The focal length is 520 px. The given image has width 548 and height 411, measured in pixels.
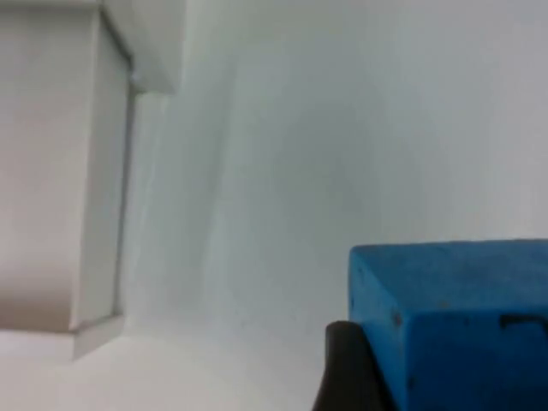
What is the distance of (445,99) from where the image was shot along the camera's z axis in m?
0.34

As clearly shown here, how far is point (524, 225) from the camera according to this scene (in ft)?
1.06

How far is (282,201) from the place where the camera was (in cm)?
32.5

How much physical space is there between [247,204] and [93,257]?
9.9cm

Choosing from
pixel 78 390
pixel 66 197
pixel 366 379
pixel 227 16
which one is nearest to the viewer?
pixel 366 379

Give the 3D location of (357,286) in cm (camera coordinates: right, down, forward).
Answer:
(1.9, 1.5, 11.6)

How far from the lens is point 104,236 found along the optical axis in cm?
28.2

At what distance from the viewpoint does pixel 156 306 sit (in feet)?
1.02

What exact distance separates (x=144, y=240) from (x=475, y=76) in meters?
0.24

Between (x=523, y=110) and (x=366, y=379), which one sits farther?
(x=523, y=110)

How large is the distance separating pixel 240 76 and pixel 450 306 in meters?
0.28

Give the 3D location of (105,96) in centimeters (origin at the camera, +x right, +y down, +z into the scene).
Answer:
(-8.5, -6.3, 26.7)

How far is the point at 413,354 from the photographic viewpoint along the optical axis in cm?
8.4

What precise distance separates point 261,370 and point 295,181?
4.58 inches

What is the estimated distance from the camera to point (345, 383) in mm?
86

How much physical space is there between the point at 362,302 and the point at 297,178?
0.22 m

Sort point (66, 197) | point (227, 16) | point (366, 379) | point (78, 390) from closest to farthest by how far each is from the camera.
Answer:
point (366, 379)
point (78, 390)
point (66, 197)
point (227, 16)

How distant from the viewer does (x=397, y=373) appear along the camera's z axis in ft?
0.29

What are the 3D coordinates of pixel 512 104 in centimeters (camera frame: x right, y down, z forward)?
(15.4, -7.5, 34.0)

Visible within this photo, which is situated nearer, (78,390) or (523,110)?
(78,390)

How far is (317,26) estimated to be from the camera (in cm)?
35.0

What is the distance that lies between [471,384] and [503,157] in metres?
0.28

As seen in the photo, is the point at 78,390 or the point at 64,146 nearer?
the point at 78,390
